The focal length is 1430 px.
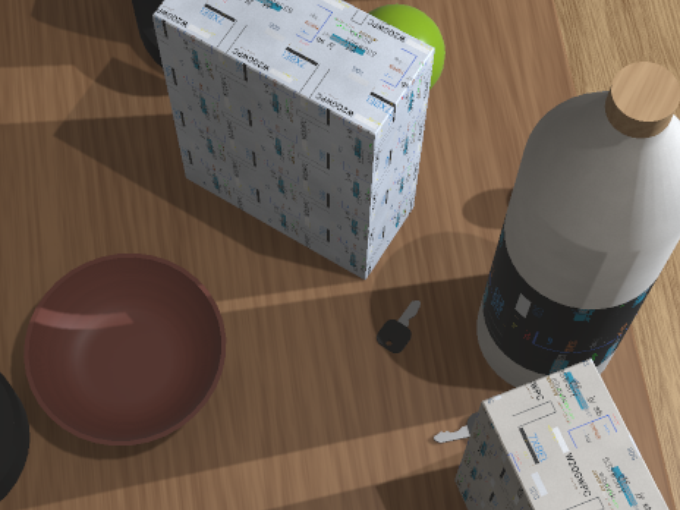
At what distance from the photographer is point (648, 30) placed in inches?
79.89

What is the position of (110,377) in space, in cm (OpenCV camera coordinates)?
(-14.7, 7.9, 91.2)

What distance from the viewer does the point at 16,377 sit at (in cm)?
91.6

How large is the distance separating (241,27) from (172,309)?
0.731 feet

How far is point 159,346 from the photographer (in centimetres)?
92.1

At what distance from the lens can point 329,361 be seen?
0.922 metres

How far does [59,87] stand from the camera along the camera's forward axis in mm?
998

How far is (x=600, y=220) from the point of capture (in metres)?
0.690

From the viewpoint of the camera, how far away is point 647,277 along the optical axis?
0.749m

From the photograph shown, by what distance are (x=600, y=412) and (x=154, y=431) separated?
285mm

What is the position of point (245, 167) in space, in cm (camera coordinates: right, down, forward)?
(-5.9, -5.4, 89.4)

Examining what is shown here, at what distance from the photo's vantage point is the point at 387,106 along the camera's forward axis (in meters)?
0.761

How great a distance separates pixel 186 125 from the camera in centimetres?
88.9

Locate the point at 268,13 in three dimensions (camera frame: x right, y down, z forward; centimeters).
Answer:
(-3.9, -13.1, 78.2)
